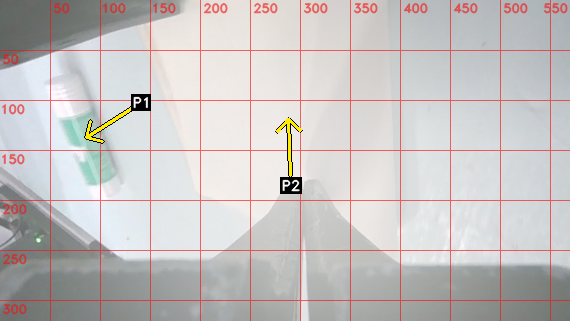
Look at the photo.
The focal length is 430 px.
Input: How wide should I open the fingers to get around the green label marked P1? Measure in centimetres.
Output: 1.9 centimeters
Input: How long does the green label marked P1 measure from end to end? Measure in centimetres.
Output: 4.6 centimeters
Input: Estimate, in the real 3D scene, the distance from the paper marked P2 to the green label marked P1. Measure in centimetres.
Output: 15.2 centimeters
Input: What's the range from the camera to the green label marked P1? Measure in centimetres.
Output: 25.7 centimeters
